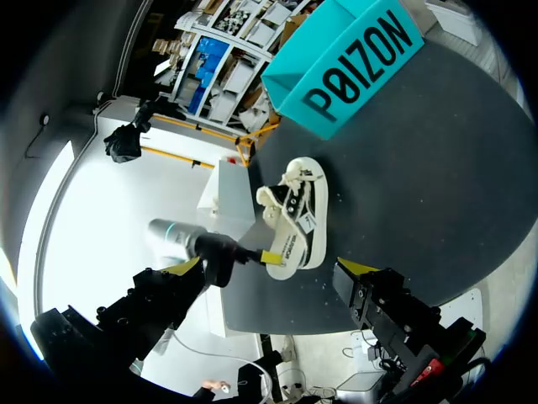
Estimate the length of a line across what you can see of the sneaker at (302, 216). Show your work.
Real size ≈ 13.2 cm
Edges: (266, 222), (326, 213)
Size in pixels = √((326 - 266)² + (222 - 213)²) = 61 px
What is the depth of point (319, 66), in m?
0.248
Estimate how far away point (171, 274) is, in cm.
7.7
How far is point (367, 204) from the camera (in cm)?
28.8
